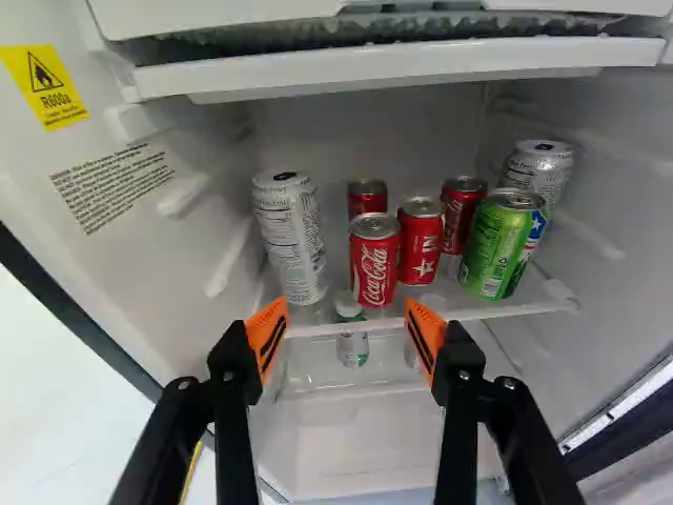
Input: If this photo were rotated 90 degrees counterclockwise, would the silver-white can @ (x=284, y=195) be above or below the green can @ (x=510, y=218)?
Output: below
Input: As a shutter curtain closes across the frame starting from the right, which is hidden last, the silver-white can @ (x=284, y=195) or the green can @ (x=510, y=218)?
Output: the silver-white can
Input: A point one quarter of the way from the tall silver can @ (x=538, y=165) toward the red cola can @ (x=368, y=194) lies on which side of the tall silver can @ (x=538, y=165), right or left?
Output: left
Input: If the image were mistakenly rotated a full 360 degrees, which side of centre would the tall silver can @ (x=538, y=165) land on, left or right?
Output: right
